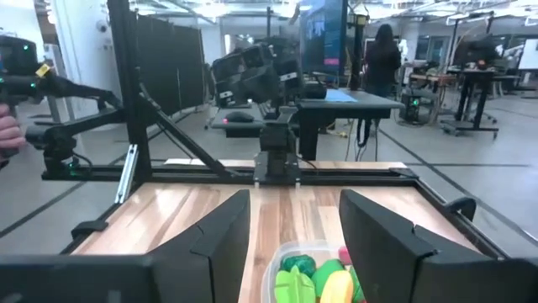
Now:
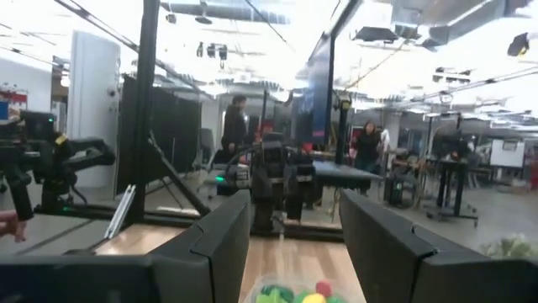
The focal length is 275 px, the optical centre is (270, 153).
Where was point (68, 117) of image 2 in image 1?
[64, 60]
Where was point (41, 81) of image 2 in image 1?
[26, 19]
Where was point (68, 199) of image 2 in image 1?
[73, 162]
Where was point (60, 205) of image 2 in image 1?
[66, 170]
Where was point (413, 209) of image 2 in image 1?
[429, 125]
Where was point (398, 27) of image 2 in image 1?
out of view
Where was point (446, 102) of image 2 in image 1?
[476, 0]
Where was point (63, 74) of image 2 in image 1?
[47, 9]
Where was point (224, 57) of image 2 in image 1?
out of view
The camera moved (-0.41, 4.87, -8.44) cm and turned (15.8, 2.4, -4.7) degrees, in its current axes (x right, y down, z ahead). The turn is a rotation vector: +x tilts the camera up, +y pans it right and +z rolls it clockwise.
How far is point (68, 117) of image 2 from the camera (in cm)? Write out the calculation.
Same point in image 1: (64, 60)
Lens distortion: small
Without the rotation = (64, 60) rotated by (-15.8, -2.4, 4.7) degrees = (64, 121)
Shift in x = 64 − 68 = -4 px, too small to triangulate
Depth ≈ 369.6 cm
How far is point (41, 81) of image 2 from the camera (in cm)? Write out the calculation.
Same point in image 1: (26, 19)
Lens distortion: small
Without the rotation = (26, 19) rotated by (-15.8, -2.4, 4.7) degrees = (38, 82)
Shift in x = 38 − 41 = -3 px, too small to triangulate
Depth ≈ 366.9 cm
